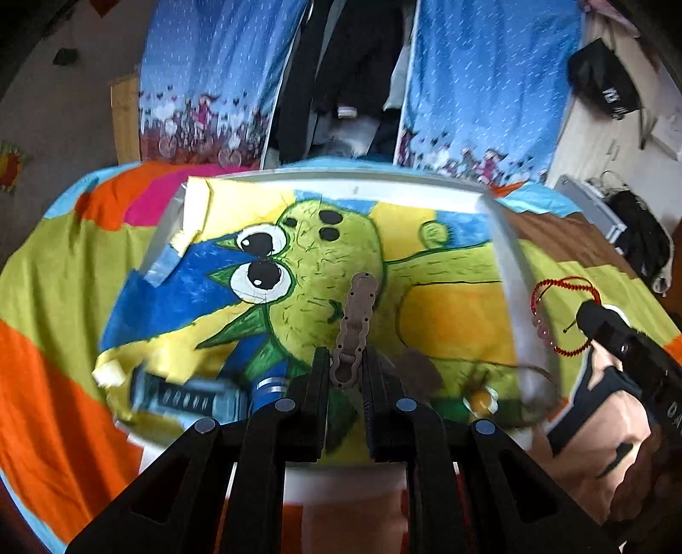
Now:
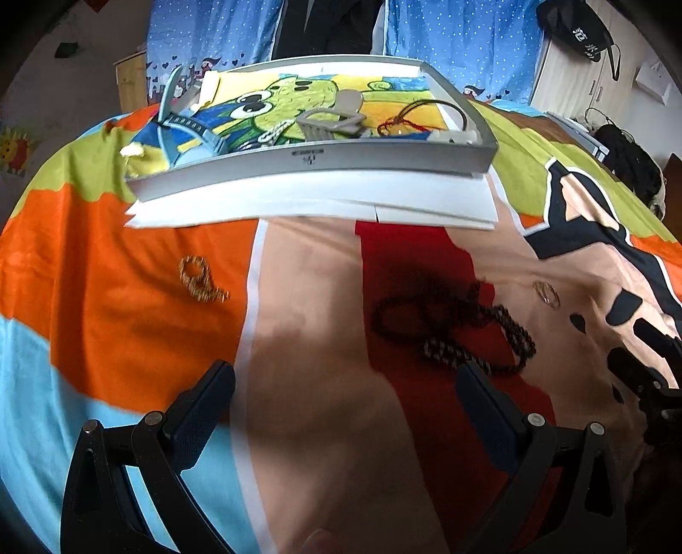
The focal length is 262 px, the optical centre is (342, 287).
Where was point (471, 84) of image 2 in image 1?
[493, 148]
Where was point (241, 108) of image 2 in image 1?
[245, 269]
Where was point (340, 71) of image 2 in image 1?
[381, 195]
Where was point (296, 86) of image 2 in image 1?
[322, 226]
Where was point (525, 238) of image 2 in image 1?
[548, 435]
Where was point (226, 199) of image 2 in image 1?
hidden
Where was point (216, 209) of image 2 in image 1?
hidden
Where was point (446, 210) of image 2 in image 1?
hidden
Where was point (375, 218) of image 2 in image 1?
hidden
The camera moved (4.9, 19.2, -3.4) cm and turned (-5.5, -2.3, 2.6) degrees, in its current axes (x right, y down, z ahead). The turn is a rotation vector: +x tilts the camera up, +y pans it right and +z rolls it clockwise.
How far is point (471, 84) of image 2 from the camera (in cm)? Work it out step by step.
Match in image 1: (493, 148)
Lens distortion: too large to triangulate
Depth ≈ 68.3 cm
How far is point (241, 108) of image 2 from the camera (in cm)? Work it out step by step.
Match in image 1: (245, 269)
Lens distortion: too large to triangulate
Depth ≈ 25.5 cm
